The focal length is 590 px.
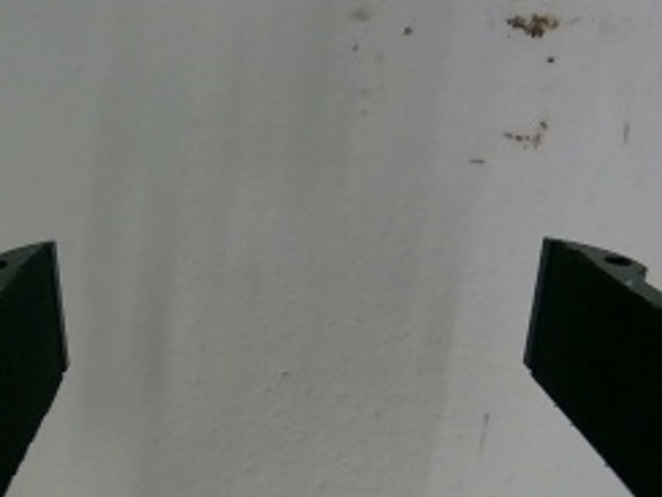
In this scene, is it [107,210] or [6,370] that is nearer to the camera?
[6,370]

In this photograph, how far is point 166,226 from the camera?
0.532ft

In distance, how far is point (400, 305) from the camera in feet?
0.616

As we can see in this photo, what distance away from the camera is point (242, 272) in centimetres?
17.1

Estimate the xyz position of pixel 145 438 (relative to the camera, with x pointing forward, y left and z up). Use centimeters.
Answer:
(17.1, 5.6, -5.7)

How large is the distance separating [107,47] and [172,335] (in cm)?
8.3

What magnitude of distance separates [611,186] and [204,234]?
130 millimetres

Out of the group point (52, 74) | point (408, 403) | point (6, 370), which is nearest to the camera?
point (6, 370)

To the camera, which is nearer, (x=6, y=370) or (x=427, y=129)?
(x=6, y=370)

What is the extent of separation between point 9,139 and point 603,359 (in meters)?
0.143

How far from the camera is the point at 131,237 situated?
160 millimetres

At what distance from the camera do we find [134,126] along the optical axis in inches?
6.10

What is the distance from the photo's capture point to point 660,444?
84 millimetres

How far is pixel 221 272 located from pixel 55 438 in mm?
69

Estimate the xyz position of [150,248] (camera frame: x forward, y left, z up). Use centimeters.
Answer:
(16.2, 5.1, 0.0)

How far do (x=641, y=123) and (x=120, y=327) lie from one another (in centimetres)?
17.3

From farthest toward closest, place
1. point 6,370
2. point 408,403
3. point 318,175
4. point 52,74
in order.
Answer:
point 408,403 → point 318,175 → point 52,74 → point 6,370

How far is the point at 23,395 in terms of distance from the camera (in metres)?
0.079

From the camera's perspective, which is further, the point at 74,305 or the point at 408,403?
the point at 408,403

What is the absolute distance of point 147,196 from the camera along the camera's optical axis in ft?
0.523

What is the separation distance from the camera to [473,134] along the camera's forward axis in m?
0.186

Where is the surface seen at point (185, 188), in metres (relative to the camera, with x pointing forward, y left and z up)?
(0.162, 0.041, 0.017)

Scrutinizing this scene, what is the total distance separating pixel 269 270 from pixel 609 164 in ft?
0.371
